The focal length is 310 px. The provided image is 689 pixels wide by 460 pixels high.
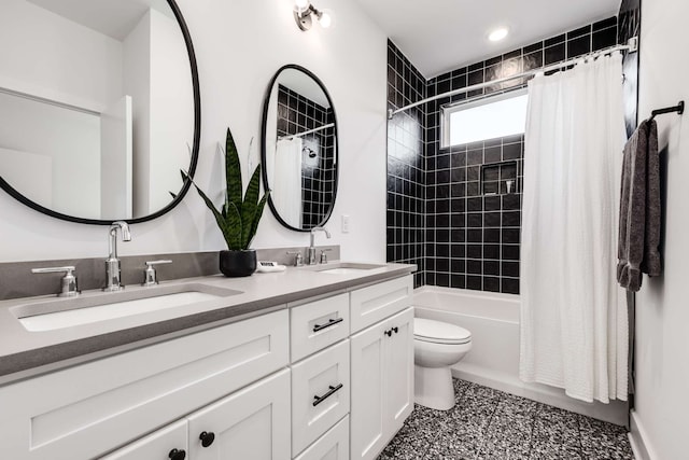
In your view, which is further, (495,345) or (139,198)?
(495,345)

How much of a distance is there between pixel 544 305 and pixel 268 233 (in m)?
1.68

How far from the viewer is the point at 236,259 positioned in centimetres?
121

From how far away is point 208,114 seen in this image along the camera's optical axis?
4.29 ft

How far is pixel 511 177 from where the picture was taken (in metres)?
2.65

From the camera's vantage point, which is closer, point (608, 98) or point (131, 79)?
point (131, 79)

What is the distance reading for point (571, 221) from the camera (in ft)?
5.90

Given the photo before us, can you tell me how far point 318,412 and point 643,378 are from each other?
1.57 meters

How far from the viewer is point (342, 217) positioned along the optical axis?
2057mm

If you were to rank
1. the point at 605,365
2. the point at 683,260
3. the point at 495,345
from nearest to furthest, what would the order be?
the point at 683,260, the point at 605,365, the point at 495,345

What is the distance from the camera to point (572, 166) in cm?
183

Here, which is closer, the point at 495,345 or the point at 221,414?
the point at 221,414

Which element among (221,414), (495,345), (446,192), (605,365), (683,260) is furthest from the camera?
(446,192)

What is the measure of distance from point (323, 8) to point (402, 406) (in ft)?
7.49

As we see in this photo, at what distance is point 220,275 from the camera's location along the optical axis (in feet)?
4.20

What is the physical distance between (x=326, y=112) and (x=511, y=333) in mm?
1881

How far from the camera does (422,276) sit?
9.81ft

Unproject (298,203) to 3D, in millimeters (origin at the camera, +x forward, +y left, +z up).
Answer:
(1738, 253, 149)

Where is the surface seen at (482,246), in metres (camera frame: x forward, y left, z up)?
(2.78, -1.22, -0.14)

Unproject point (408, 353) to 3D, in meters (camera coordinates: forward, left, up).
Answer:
(1.63, -0.33, -0.64)

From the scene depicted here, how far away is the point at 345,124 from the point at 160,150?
1.21 m

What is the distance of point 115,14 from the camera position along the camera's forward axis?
105cm

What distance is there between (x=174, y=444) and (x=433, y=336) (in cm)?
151
